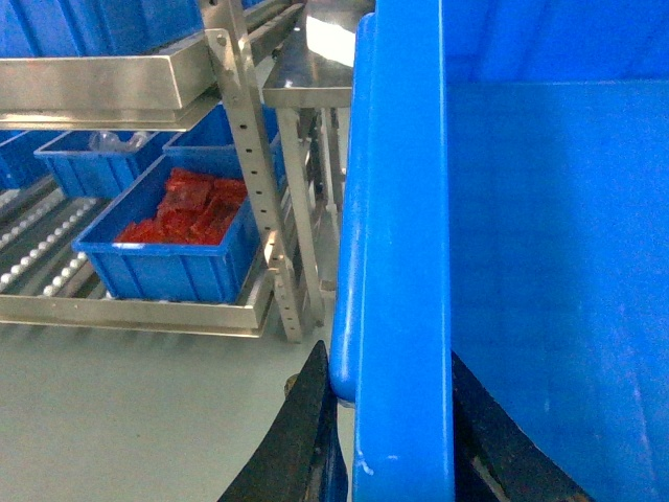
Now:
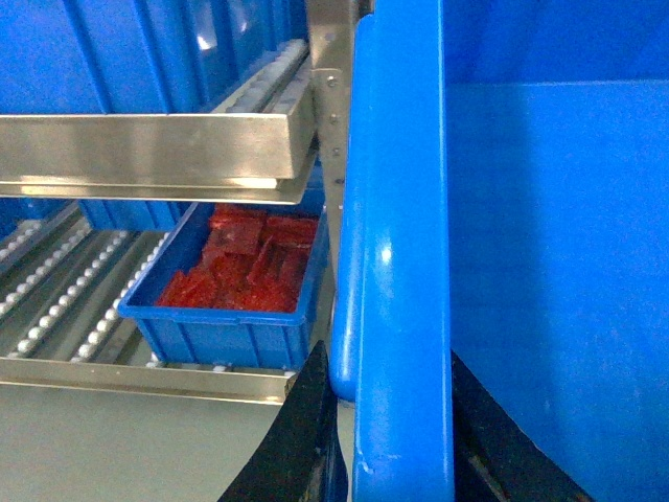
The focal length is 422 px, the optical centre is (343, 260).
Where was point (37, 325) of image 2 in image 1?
[8, 272]
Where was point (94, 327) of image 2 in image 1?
[58, 273]
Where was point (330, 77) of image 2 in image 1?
[219, 36]
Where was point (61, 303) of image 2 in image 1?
[31, 255]
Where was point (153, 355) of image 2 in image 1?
[107, 292]
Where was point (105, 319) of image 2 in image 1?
[68, 267]
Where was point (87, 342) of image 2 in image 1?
[51, 284]
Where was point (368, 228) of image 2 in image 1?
moved
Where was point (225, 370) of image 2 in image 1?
[167, 302]
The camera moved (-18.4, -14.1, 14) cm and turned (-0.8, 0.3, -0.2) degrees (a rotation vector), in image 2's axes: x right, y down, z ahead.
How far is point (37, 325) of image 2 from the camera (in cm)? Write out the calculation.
Same point in image 1: (8, 272)
Lens distortion: small
With the camera's turn undone = (8, 272) rotated by (0.8, -0.3, 0.2) degrees = (4, 265)
Parallax in y = 265 - 325 = -60 px
Pixels from centre = 265 - 260 = 5 px
Depth = (focal length * move down - pixels from centre * move ahead) / parallax = (422 * (-14.1) - 5 * 14) / (-60) = (-5950.2 - 70) / (-60) = -6020.2 / (-60) = 100.3 cm
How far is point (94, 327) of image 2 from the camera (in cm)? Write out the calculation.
Same point in image 1: (58, 273)
Lens distortion: small
With the camera's turn undone = (58, 273) rotated by (0.8, -0.3, 0.2) degrees = (55, 266)
Parallax in y = 266 - 327 = -61 px
Pixels from centre = 266 - 260 = 6 px
Depth = (focal length * move down - pixels from centre * move ahead) / parallax = (422 * (-14.1) - 6 * 14) / (-61) = (-5950.2 - 84) / (-61) = -6034.2 / (-61) = 98.9 cm
